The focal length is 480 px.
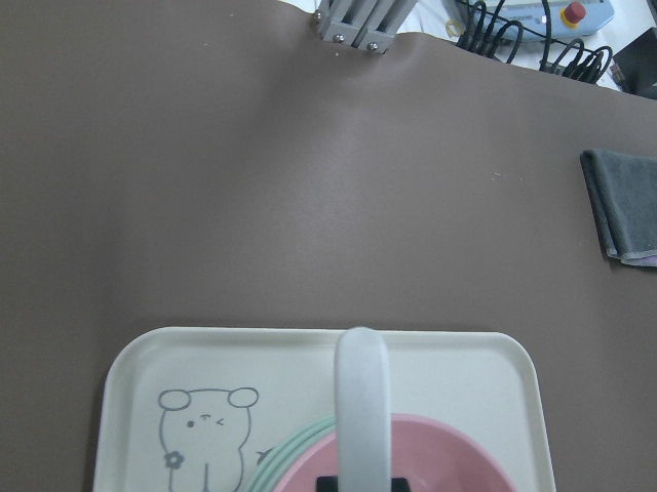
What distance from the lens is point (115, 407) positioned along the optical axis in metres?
0.270

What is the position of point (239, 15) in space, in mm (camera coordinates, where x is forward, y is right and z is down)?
(393, -74, -192)

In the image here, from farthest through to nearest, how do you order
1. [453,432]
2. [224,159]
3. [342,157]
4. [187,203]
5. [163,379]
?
[342,157] → [224,159] → [187,203] → [163,379] → [453,432]

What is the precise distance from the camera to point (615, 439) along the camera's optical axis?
1.302ft

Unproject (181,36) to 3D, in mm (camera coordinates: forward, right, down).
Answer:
(368, -114, -164)

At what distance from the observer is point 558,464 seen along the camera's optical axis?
369 millimetres

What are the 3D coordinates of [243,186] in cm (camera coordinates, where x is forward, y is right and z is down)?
(34.8, -6.2, -4.6)

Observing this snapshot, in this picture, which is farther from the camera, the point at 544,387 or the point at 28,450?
the point at 544,387

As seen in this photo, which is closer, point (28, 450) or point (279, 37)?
point (28, 450)

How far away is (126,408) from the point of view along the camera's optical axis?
0.274 meters

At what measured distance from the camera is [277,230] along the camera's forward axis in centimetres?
34.6

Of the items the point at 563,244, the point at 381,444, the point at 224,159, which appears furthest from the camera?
the point at 563,244

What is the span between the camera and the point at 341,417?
14.2 cm

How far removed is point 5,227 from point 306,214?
192mm

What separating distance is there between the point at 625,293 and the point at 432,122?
0.248m

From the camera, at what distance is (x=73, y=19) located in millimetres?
341

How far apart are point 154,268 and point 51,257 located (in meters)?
0.059

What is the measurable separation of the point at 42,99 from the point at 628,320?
517 millimetres

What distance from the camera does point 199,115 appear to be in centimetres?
35.3

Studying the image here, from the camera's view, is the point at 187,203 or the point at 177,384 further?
the point at 187,203

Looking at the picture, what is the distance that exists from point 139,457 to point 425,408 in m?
0.191

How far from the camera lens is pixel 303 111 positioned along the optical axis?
15.27 inches

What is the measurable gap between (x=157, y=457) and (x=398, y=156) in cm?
28.8
